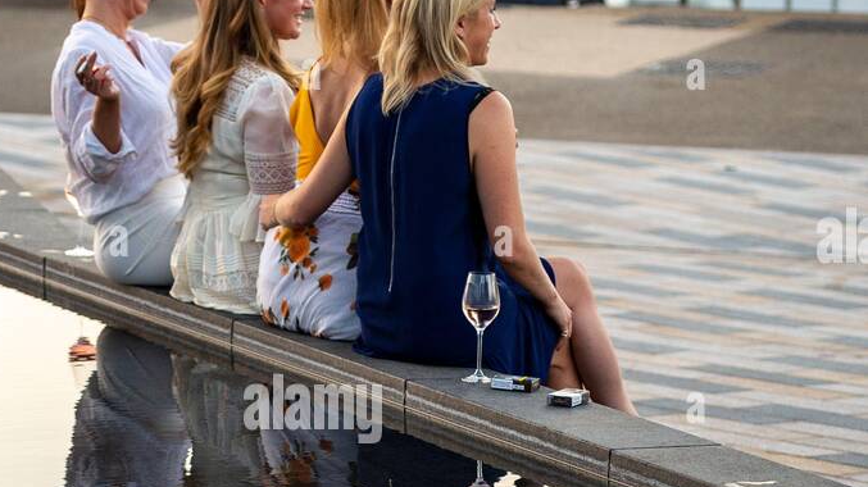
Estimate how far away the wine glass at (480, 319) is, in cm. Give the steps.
Opposite edges: (481, 270), (481, 383)
Real span ≈ 27.7 cm
Span in pixels = 383 − 270 = 113 px
Focal length ≈ 2720 px
Depth = focal length × real span ÷ span in pixels = 2720 × 27.7 ÷ 113 = 666.8 cm
